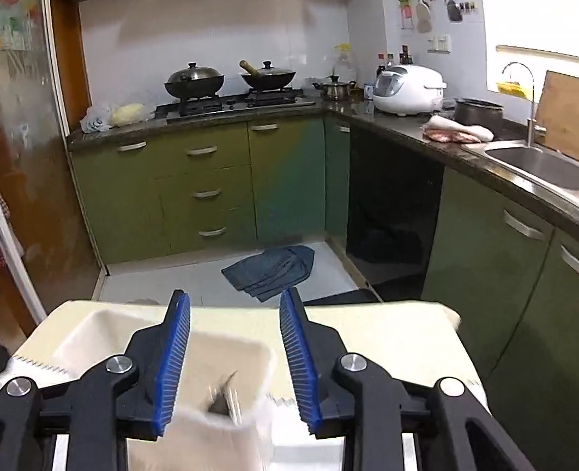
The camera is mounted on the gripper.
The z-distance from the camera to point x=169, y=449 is twenty centimetres.
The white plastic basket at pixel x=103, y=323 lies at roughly twenty-two centimetres from the camera.
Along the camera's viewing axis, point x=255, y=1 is one hundred seventy centimetres out.
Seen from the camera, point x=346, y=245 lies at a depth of one hundred seventy centimetres.
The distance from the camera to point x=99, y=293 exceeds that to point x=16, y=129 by seventy centimetres.
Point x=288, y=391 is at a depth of thirty-three centimetres.
